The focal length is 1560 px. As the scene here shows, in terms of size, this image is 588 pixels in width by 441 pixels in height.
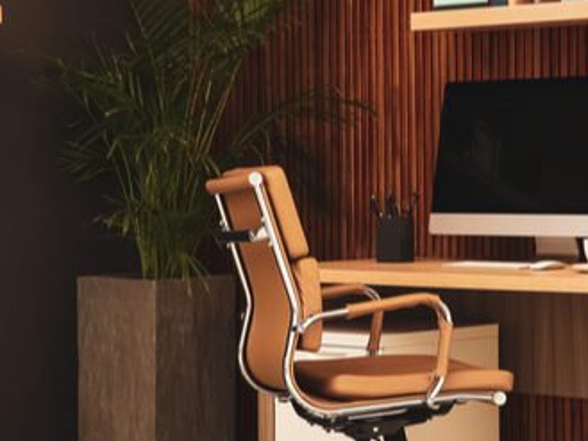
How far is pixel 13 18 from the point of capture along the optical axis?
5.89 m

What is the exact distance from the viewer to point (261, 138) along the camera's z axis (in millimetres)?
6152

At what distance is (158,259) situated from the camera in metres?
5.54

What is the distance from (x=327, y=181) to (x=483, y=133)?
3.13ft

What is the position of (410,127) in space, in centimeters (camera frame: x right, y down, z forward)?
(43, -34, 575)

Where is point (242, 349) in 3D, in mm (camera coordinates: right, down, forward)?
(-144, 360, 4389)

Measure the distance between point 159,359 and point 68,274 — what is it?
0.82 meters

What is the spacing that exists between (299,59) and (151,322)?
1.32 m

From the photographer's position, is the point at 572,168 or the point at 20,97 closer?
the point at 572,168

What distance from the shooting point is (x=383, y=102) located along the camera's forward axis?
583cm

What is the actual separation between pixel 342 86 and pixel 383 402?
83.1 inches

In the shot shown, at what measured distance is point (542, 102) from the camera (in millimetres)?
5087

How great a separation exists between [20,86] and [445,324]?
7.96 ft

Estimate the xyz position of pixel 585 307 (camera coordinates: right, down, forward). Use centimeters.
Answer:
(96, 29, 513)

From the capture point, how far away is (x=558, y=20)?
4.99 metres

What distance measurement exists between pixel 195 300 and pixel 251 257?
4.07 ft

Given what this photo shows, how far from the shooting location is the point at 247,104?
249 inches

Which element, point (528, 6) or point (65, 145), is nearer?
point (528, 6)

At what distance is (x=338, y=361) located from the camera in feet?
14.2

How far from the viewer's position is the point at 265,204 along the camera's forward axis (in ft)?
13.3
